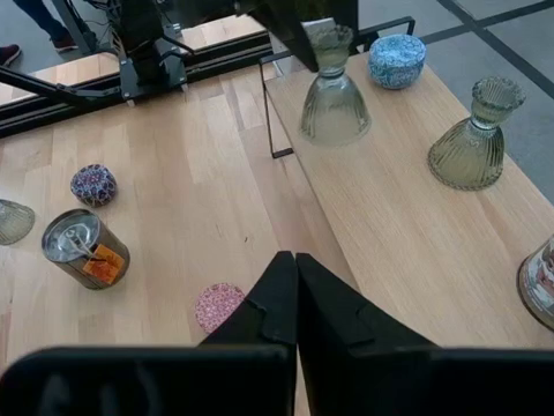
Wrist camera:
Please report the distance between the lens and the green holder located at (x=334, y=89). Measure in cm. 33.0 centimeters
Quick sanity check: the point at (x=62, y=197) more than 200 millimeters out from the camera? yes
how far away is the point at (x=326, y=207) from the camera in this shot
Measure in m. 0.370 meters
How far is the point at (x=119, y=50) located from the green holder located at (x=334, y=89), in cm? 48.3 centimeters
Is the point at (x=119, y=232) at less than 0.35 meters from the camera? no
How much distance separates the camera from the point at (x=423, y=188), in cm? 37.2 centimeters
